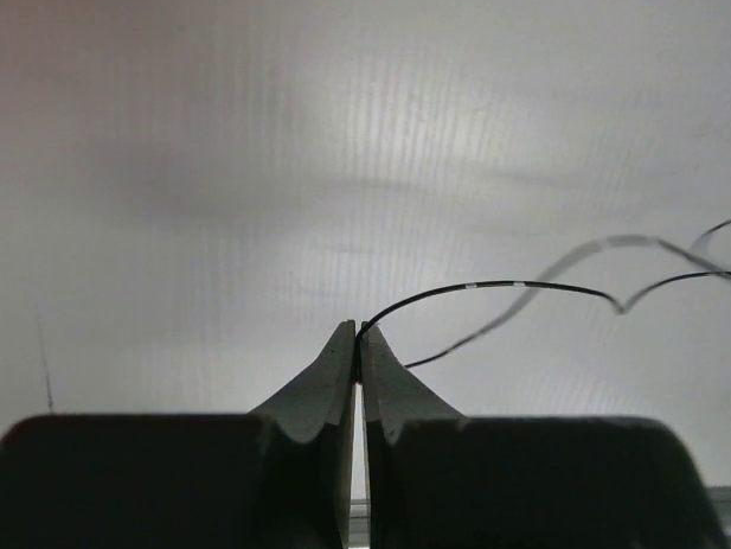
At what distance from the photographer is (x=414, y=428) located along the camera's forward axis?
0.033 m

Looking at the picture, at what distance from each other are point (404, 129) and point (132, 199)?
0.112 m

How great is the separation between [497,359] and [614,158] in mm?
112

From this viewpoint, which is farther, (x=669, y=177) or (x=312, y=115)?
(x=669, y=177)

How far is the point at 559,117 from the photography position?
199 mm

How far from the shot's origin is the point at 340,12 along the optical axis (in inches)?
6.64

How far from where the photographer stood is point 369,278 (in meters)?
0.212

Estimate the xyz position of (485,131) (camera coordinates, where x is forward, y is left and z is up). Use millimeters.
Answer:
(195, -50, 60)

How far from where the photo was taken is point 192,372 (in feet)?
0.708

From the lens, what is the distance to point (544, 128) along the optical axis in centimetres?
19.9

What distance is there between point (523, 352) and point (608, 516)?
22.8 cm

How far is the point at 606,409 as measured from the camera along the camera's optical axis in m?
0.273

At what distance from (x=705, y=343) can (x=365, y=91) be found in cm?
24.1

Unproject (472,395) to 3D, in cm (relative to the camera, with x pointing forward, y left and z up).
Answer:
(25.1, -5.8, -6.5)

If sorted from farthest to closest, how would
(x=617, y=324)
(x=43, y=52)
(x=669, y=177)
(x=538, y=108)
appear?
(x=617, y=324), (x=669, y=177), (x=538, y=108), (x=43, y=52)

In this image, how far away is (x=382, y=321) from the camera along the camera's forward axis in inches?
8.76

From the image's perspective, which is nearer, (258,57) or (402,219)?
(258,57)
